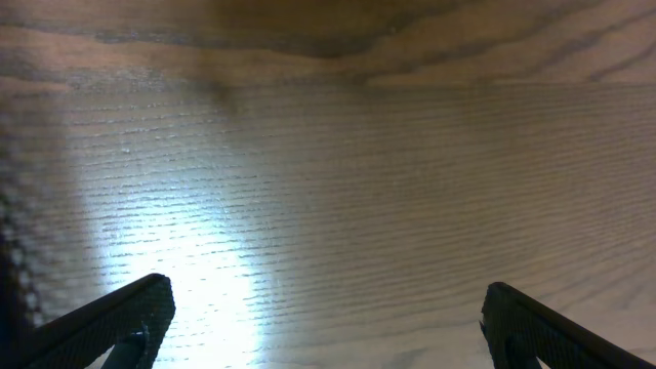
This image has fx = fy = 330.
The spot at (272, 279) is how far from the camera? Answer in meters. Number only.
0.195
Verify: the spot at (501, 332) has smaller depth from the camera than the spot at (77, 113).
yes
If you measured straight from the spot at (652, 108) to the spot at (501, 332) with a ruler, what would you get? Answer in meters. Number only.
0.236
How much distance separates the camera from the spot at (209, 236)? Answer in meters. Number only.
0.179
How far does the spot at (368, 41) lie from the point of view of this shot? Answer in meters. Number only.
0.169
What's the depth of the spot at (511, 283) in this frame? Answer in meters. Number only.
0.236
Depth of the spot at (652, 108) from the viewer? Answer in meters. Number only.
0.220
